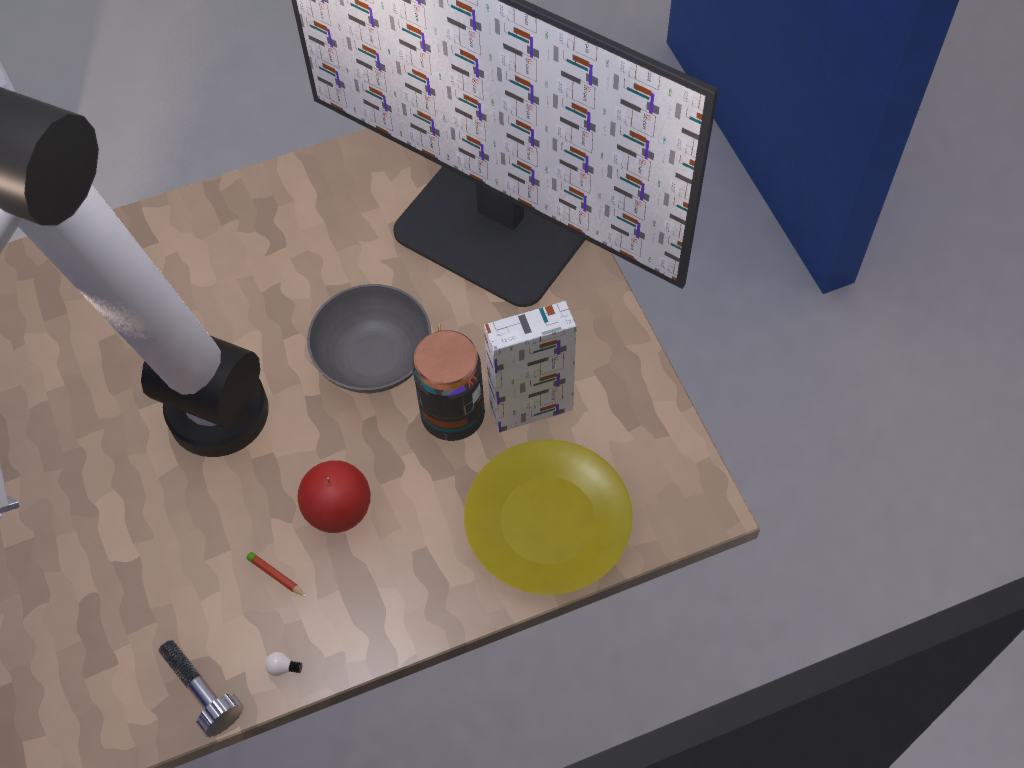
Query: What's the distance to the bowl at pixel (367, 337) from the camera position, in m? Just the number.
Result: 1.6
Query: What distance separates the box at pixel (531, 365) from the camera, in m? Just the number.
Result: 1.4
Query: How far back from the lens is the jar at pixel (449, 385), in m? Just the number.
Result: 1.4
Query: I want to know how far point (632, 591) is from the camera. Give it in m. Just the number.
Result: 2.4
